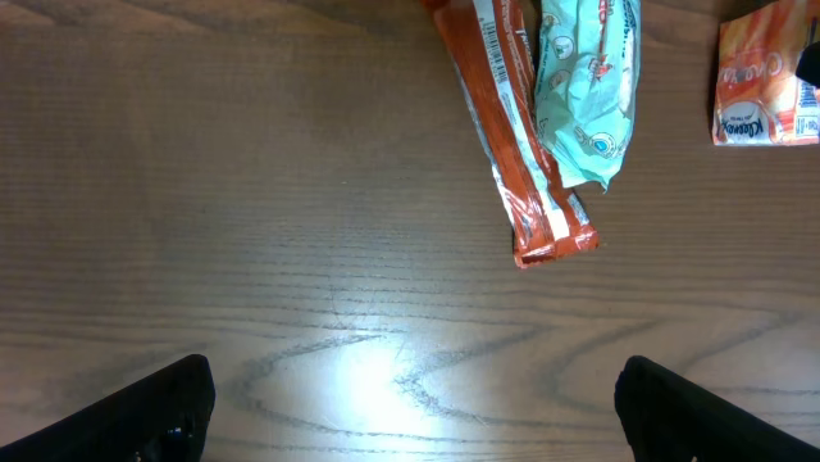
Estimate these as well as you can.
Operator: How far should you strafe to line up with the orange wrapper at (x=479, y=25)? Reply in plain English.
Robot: The horizontal offset in the image from the tool tip to the orange wrapper at (x=479, y=25) is 3.5 cm to the right.
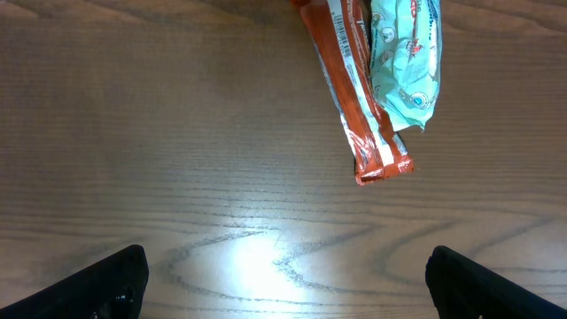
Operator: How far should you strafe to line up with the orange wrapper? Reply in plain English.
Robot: The horizontal offset in the image from the tool tip to the orange wrapper is 3.6 cm to the right.
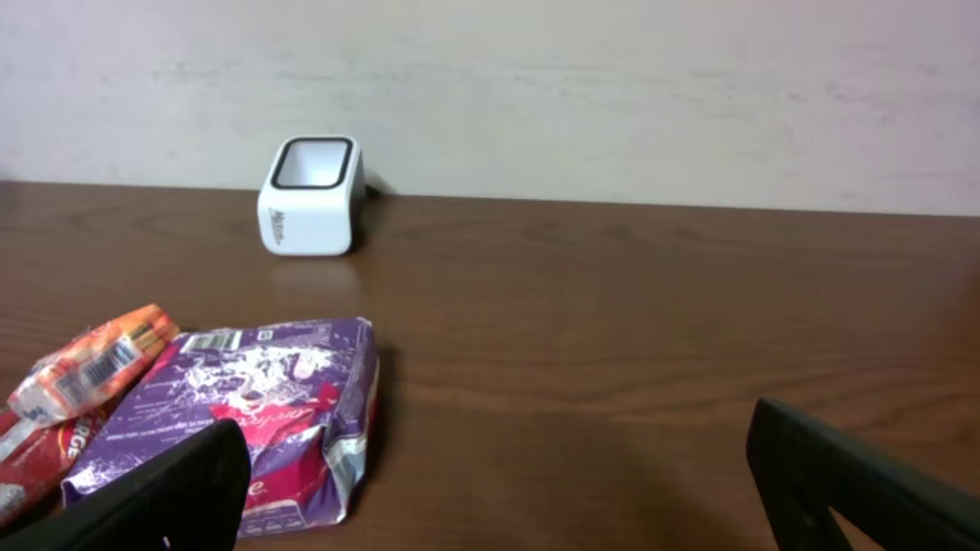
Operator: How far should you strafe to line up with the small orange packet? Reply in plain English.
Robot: The horizontal offset in the image from the tool tip to the small orange packet is 21.6 cm to the left.
